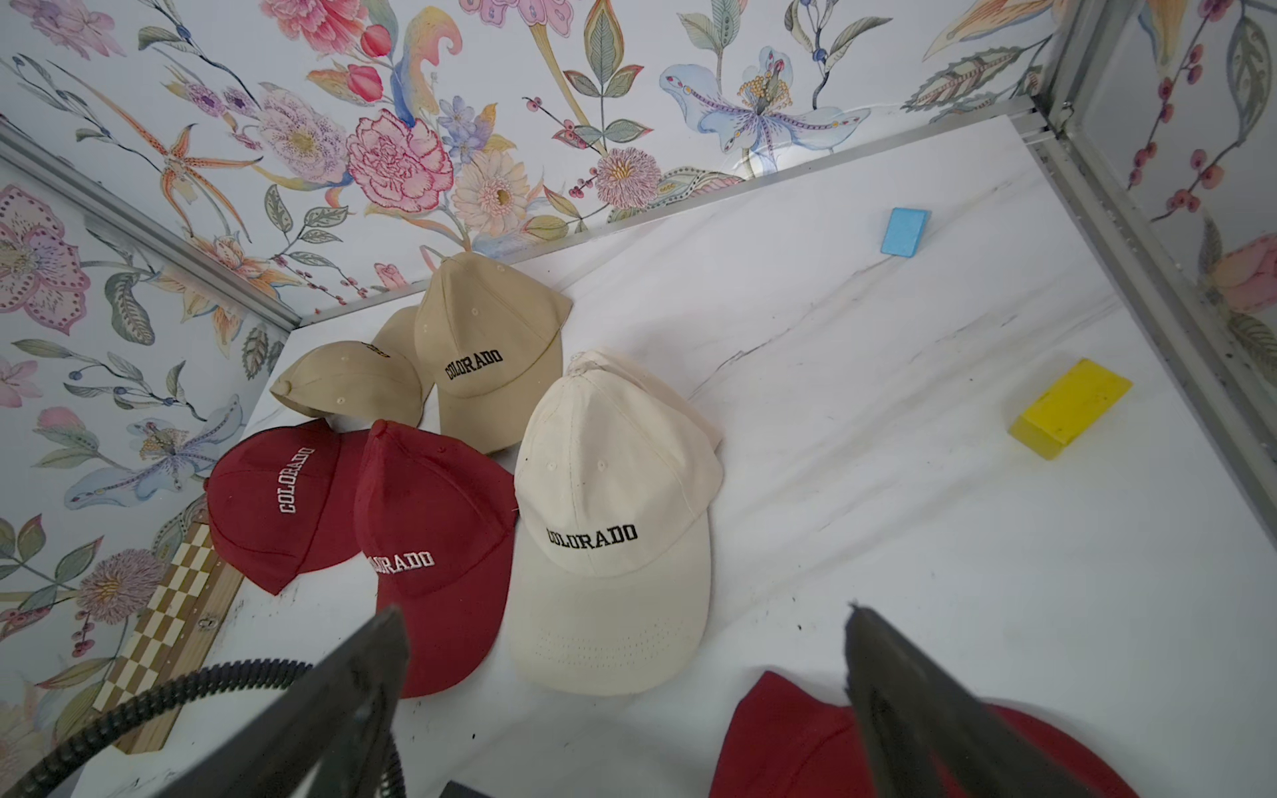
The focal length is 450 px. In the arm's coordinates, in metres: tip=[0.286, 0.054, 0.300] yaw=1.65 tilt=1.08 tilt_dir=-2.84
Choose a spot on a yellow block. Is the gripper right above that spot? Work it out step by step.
Yellow block: pixel (1072, 407)
Where the gripper would land: (772, 676)
Offset right in the image ≈ 0.220 m
Offset up in the image ≈ 0.142 m
Image right, in the arm's axes = (cos(yaw), sin(yaw)) = (cos(1.65), sin(1.65)) = (-0.079, 0.997)
Image up, in the arm's axes = (-sin(yaw), cos(yaw)) = (-0.997, -0.079)
Move = offset right · image right + offset up · image up = 0.220 · (-0.079, 0.997) + 0.142 · (-0.997, -0.079) = (-0.159, 0.208) m
New position = tip + move = (0.286, 0.054) + (-0.159, 0.208) = (0.127, 0.262) m
Distance to move = √((-0.159)² + 0.208²) = 0.262 m
Lined up (within 0.02 m)? 0.262 ≥ 0.02, so no
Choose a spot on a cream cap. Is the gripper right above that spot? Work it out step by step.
Cream cap: pixel (616, 526)
Where the gripper would land: (772, 676)
Offset right in the image ≈ -0.092 m
Offset up in the image ≈ 0.089 m
Image right, in the arm's axes = (cos(yaw), sin(yaw)) = (cos(1.65), sin(1.65)) = (-0.079, 0.997)
Image up, in the arm's axes = (-sin(yaw), cos(yaw)) = (-0.997, -0.079)
Move = offset right · image right + offset up · image up = -0.092 · (-0.079, 0.997) + 0.089 · (-0.997, -0.079) = (-0.081, -0.099) m
New position = tip + move = (0.286, 0.054) + (-0.081, -0.099) = (0.205, -0.045) m
Distance to move = √((-0.081)² + (-0.099)²) = 0.128 m
Lined up (within 0.02 m)? 0.128 ≥ 0.02, so no
